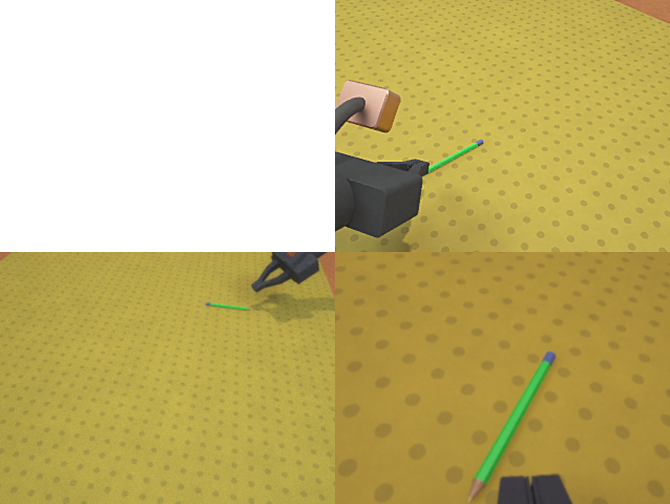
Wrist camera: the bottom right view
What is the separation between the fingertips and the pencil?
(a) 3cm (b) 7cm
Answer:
b
